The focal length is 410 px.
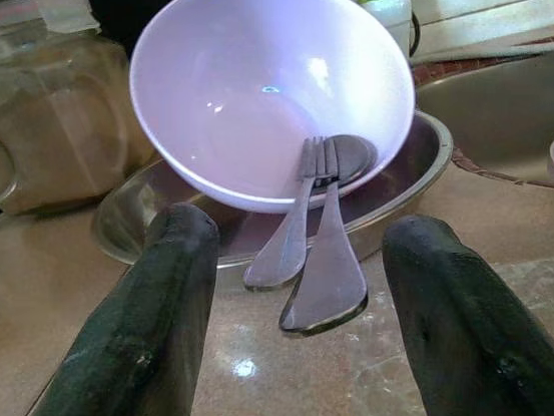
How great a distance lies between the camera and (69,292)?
0.212m

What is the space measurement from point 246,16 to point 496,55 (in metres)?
0.320

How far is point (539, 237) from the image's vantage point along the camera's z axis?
161mm

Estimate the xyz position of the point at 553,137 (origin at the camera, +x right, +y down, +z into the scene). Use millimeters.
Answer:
(305, -77, 447)

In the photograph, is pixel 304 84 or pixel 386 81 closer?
pixel 386 81

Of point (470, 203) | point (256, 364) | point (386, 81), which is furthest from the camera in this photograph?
point (386, 81)

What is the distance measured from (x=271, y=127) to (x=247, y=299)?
0.113m

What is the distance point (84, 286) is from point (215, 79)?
5.40 inches

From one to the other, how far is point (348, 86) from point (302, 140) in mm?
41

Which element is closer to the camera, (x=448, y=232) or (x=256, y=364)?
(x=448, y=232)

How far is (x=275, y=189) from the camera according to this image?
21.6 cm

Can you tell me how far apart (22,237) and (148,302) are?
286mm

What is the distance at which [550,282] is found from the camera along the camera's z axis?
0.139 meters

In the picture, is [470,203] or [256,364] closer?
[256,364]

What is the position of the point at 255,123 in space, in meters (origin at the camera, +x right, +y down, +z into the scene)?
(-0.013, -0.050, 0.242)

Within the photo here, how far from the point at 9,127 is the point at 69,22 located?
84mm

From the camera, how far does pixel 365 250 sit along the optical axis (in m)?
0.167

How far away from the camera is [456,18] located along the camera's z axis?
0.486 m

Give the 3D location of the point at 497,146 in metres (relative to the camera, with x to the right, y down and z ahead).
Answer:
(0.245, -0.068, 0.451)

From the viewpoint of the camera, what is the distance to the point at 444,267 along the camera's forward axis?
0.075m

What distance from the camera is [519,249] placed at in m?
0.158

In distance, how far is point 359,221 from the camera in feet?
0.489

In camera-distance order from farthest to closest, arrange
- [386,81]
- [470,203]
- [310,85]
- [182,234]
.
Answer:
[310,85] → [386,81] → [470,203] → [182,234]
